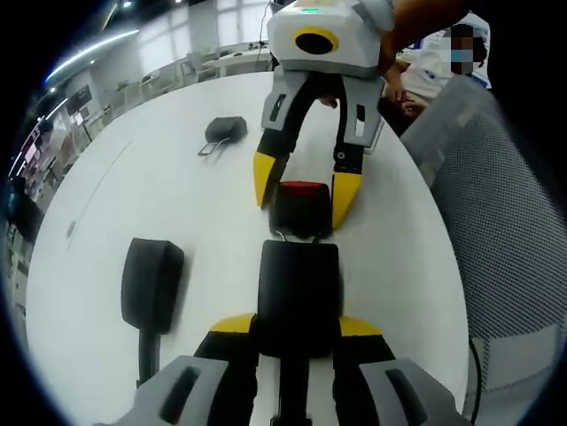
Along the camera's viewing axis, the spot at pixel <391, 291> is 134 millimetres out.
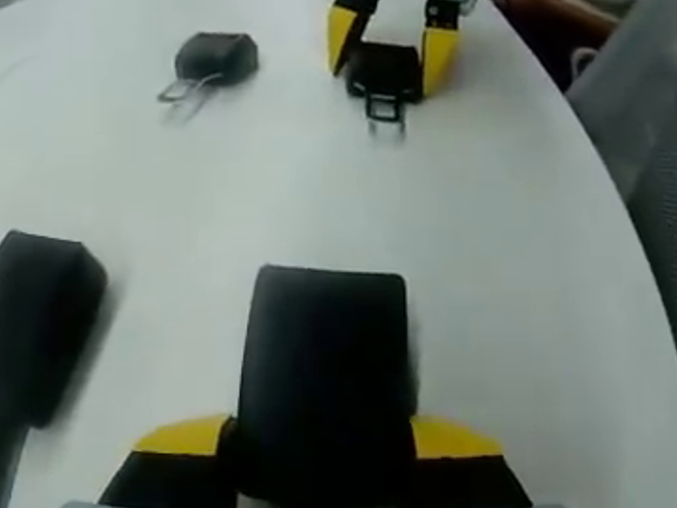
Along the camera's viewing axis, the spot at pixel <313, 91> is 245 millimetres out.
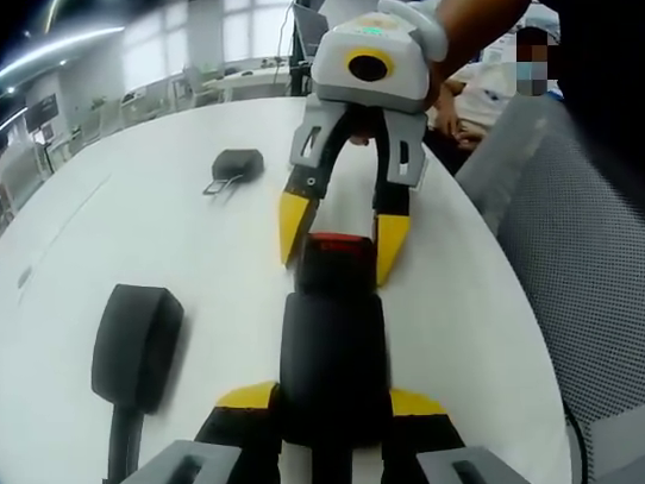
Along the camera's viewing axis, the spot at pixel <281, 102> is 612 millimetres out.
